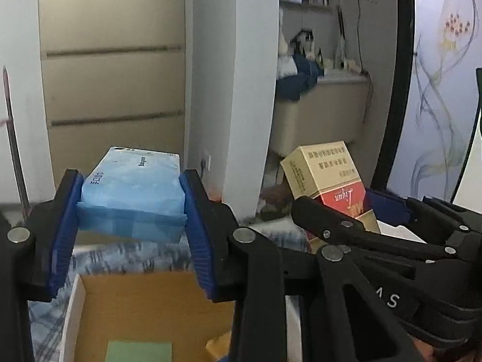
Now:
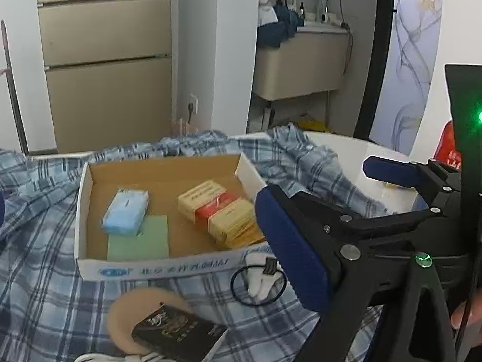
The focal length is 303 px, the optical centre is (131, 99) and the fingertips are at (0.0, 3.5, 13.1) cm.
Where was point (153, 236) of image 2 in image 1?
out of view
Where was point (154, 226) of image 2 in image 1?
[155, 355]
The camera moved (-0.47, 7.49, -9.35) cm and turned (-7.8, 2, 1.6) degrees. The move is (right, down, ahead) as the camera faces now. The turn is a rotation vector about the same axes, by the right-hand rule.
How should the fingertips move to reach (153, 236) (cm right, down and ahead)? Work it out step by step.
Match in image 1: out of view, so can't triangulate
Estimated depth ~ 33.6 cm
Right of the camera ~ 2.6 cm
Down from the camera ~ 16.5 cm
From the fingertips = (right, down, depth) - fingertips = (2.6, 16.5, 33.6) - (0.0, 3.5, 13.1) = (2.6, 13.0, 20.5) cm
If I closed now, would that point be between the fingertips? no
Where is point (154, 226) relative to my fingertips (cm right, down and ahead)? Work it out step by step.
Match in image 1: (155, 355)
Lens distortion: too large to triangulate
Estimated depth ~ 35.4 cm
Right of the camera ~ 2.9 cm
Down from the camera ~ 15.9 cm
From the fingertips = (right, down, depth) - fingertips = (2.9, 15.9, 35.4) - (0.0, 3.5, 13.1) = (2.9, 12.4, 22.3) cm
If I closed now, would that point be between the fingertips? no
